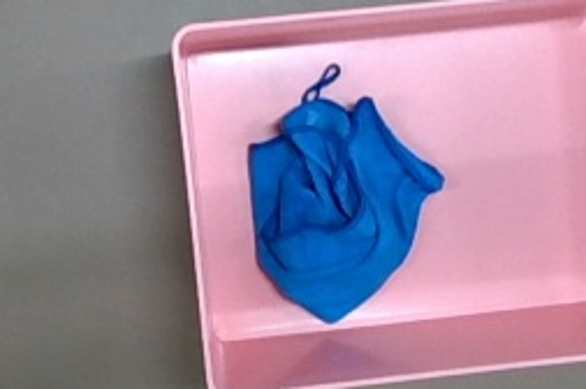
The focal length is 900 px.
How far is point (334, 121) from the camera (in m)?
0.637
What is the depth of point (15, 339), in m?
0.663
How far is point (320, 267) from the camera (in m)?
0.634
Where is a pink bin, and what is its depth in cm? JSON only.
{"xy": [547, 255], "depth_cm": 66.7}
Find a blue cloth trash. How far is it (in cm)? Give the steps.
Position in the image: (343, 191)
Edges: (262, 268), (393, 137)
Size in pixels = sqrt((393 - 262)**2 + (268 - 137)**2) = 185 px
Real size ~ 13.3 cm
Distance from the camera = focal length * real size / size in pixels = 900 * 13.3 / 185 = 64.7 cm
